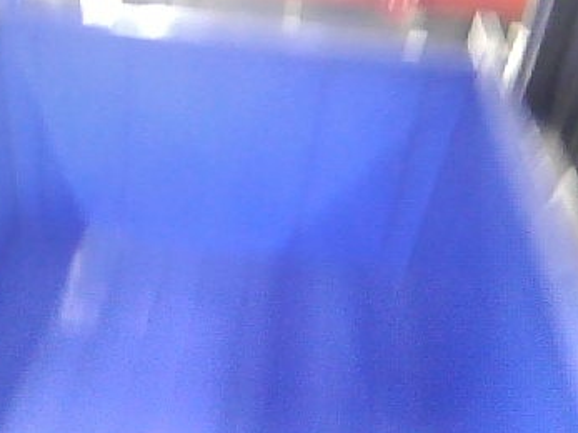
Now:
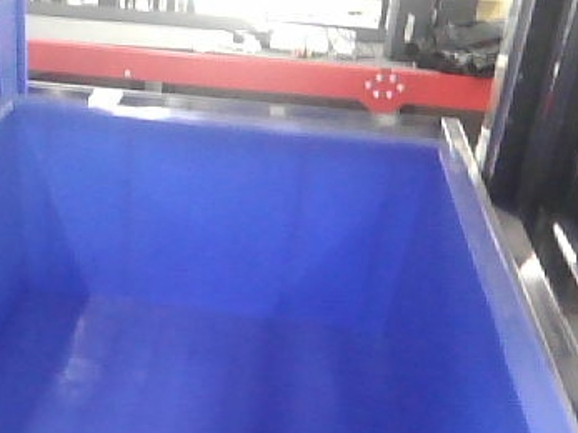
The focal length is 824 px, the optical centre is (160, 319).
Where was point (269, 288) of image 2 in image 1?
[282, 222]
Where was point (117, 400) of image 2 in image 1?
[117, 348]
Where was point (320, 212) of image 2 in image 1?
[342, 138]
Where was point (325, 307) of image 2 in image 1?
[344, 242]
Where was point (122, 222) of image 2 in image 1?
[122, 148]
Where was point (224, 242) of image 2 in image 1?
[234, 171]
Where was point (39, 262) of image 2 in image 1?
[31, 191]
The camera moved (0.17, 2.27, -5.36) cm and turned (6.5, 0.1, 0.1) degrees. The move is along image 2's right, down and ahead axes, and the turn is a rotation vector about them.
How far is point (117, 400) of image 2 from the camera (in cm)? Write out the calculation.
In image 1: (117, 348)
Lens distortion: small
Without the rotation = (117, 348) rotated by (-6.5, -0.1, -0.1) degrees = (115, 442)
Shift in y = 442 - 400 = 42 px
Pixels from centre = 442 - 319 = 123 px
Depth = (focal length × move down - pixels from centre × move ahead) / shift = (824 × 2.27 - 123 × (-5.36)) / 42 = (1870.48 - (-659.28)) / 42 = 2529.76 / 42 = 60.2 cm
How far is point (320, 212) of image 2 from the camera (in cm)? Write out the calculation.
In image 1: (342, 138)
Lens distortion: small
Without the rotation = (342, 138) rotated by (-6.5, -0.1, -0.1) degrees = (337, 234)
Shift in y = 234 - 212 = 22 px
Pixels from centre = 234 - 319 = -85 px
Depth = (focal length × move down - pixels from centre × move ahead) / shift = (824 × 2.27 - (-85) × (-5.36)) / 22 = (1870.48 - 455.6) / 22 = 1414.88 / 22 = 64.3 cm
